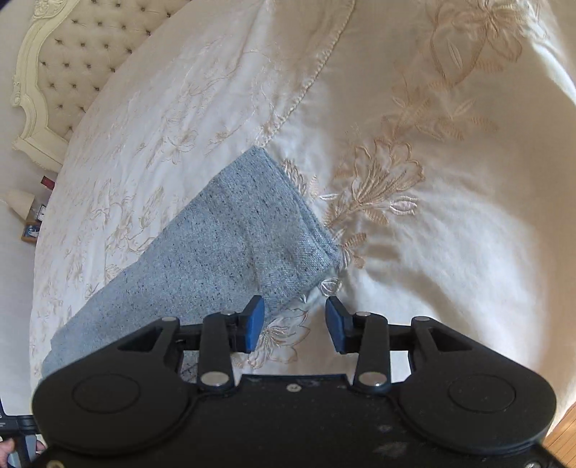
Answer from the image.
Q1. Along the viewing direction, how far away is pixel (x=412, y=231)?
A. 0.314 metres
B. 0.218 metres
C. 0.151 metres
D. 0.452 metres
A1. C. 0.151 metres

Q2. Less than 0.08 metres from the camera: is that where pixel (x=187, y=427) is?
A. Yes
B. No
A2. A. Yes

